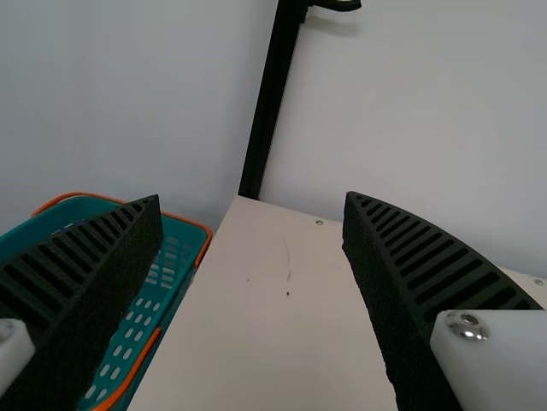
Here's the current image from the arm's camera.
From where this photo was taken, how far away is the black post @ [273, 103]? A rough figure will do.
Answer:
Roughly 56 centimeters.
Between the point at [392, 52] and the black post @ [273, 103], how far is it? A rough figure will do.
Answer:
Roughly 21 centimeters.
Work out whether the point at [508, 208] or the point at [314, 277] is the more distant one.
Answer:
The point at [508, 208] is farther.
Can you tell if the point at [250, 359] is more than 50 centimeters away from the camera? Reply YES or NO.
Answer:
NO
